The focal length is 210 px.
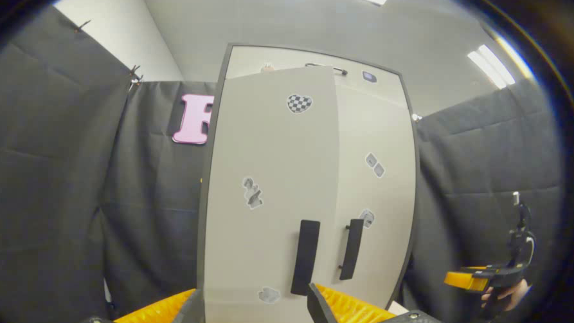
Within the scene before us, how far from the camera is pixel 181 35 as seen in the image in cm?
177.8

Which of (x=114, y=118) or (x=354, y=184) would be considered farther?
(x=114, y=118)

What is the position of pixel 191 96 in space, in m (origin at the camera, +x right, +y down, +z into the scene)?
(-0.520, -0.434, 1.024)

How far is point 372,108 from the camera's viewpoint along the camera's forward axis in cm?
49.7

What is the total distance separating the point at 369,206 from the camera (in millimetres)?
444

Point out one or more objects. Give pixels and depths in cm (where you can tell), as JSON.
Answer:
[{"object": "black handle", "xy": [305, 257]}, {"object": "pale two-door cabinet", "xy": [292, 208], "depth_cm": 36.1}]

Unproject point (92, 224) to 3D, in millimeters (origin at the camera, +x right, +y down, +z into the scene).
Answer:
(-856, 291, 565)

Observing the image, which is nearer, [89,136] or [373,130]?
[373,130]

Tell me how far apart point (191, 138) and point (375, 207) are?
906 mm

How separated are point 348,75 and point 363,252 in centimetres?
51.9

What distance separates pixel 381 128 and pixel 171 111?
3.329 ft

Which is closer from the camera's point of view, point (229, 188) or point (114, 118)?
point (229, 188)

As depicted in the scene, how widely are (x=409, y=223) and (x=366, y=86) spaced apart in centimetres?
43.2

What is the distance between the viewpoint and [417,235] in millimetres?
761

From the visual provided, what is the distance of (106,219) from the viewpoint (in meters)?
0.646

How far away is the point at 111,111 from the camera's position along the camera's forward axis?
77.2 centimetres

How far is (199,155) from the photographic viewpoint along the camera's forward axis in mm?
950

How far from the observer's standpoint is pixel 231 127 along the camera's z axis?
16.89 inches
